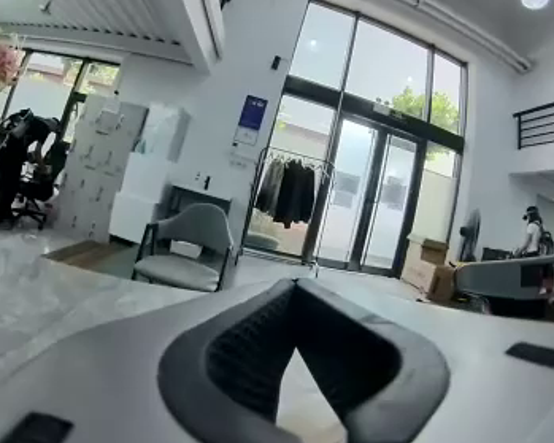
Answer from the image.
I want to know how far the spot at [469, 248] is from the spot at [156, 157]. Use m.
4.73
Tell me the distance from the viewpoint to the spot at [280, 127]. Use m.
3.26
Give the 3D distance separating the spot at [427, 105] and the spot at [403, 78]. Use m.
0.65
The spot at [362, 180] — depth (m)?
3.56
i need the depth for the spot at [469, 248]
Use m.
3.35
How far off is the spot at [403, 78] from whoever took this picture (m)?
3.36
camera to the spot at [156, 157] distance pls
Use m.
2.53
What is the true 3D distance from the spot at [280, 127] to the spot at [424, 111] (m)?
2.62
